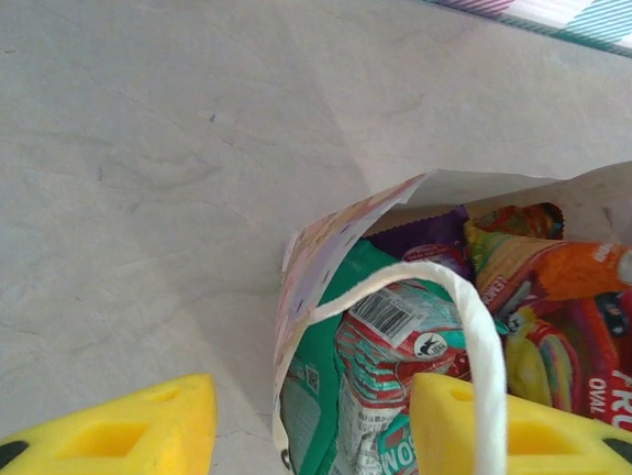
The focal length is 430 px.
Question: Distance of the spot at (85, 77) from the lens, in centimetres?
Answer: 38.7

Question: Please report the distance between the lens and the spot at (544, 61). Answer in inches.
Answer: 21.3

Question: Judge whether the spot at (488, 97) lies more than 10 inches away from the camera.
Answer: Yes.

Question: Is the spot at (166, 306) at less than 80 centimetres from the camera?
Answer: Yes.

